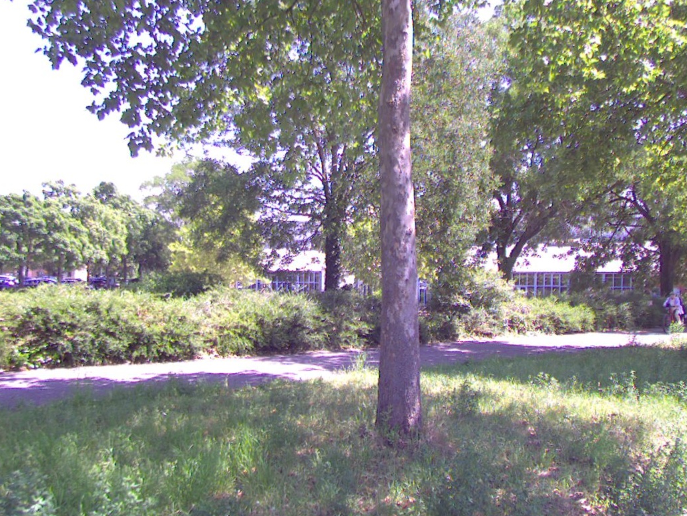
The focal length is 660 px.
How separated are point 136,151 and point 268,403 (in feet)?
10.4

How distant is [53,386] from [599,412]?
710 cm

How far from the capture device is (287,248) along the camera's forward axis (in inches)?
961

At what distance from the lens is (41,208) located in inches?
2125

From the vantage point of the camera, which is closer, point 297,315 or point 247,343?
point 247,343

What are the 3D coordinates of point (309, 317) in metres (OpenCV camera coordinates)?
(-0.75, 1.27, 14.48)

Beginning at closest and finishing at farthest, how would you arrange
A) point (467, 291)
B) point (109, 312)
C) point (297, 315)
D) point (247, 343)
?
point (109, 312)
point (247, 343)
point (297, 315)
point (467, 291)

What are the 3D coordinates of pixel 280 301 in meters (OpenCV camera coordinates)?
(-1.45, 0.97, 15.07)

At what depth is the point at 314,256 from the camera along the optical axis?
967 inches

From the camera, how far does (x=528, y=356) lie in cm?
1346

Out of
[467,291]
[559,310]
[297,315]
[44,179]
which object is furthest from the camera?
[44,179]

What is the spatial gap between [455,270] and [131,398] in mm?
11594

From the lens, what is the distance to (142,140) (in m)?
7.41

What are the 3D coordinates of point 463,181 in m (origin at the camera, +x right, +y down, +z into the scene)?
(3.27, -1.99, 18.30)

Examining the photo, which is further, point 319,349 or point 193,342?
point 319,349

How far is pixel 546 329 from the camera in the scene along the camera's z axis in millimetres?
21940

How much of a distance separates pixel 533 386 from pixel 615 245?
3913cm

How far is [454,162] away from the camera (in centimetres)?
1674

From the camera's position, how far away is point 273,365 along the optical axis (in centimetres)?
1182

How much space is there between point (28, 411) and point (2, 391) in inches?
101

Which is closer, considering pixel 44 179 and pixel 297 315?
pixel 297 315

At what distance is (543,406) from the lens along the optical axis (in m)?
7.76

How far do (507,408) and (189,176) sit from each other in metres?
14.9
